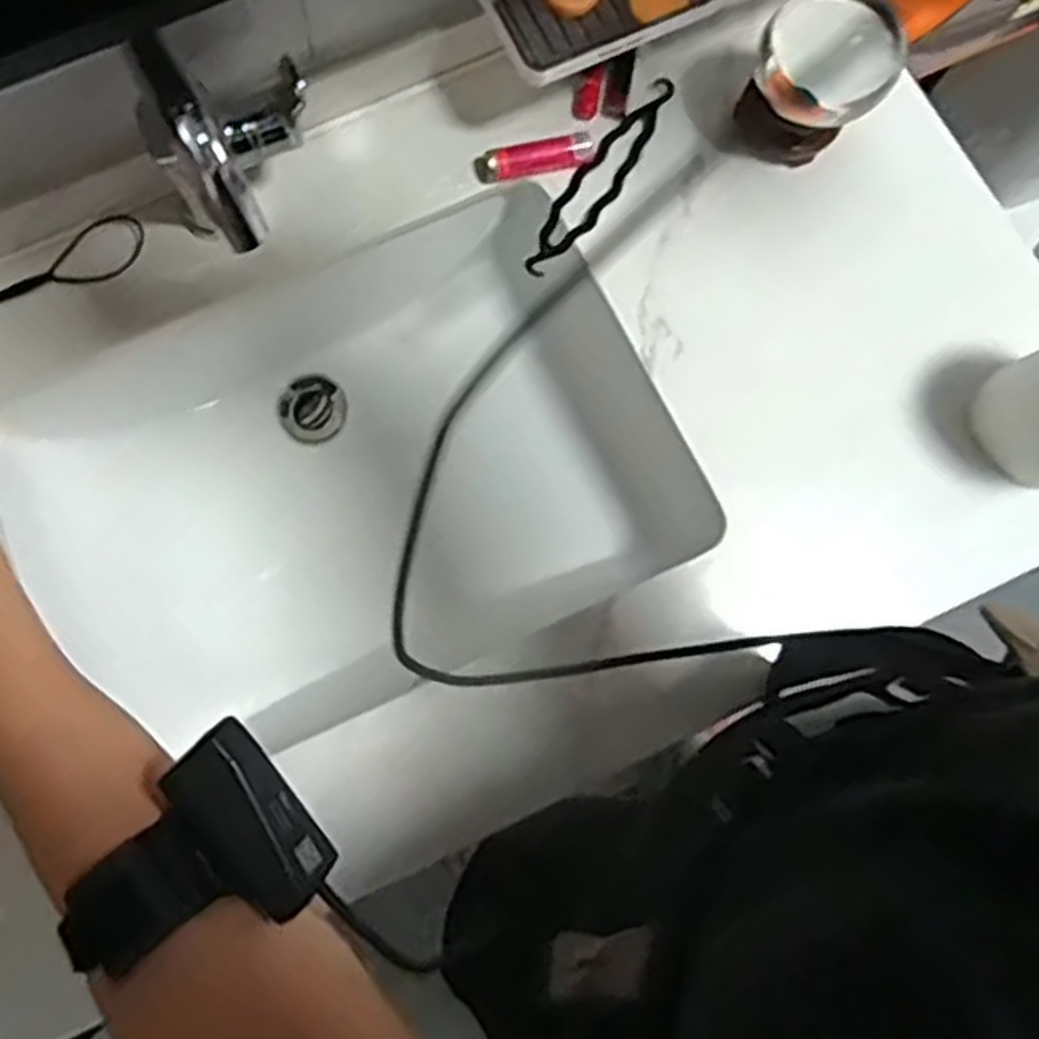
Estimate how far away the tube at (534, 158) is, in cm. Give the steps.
Edge pixels: (474, 173), (596, 147)
Actual size ≈ 8.9 cm
Size in pixels = √((596 - 474)² + (173 - 147)²) = 125 px
Focal length ≈ 980 px
Distance from the camera = focal length × actual size / size in pixels = 980 × 8.9 / 125 = 69.8 cm
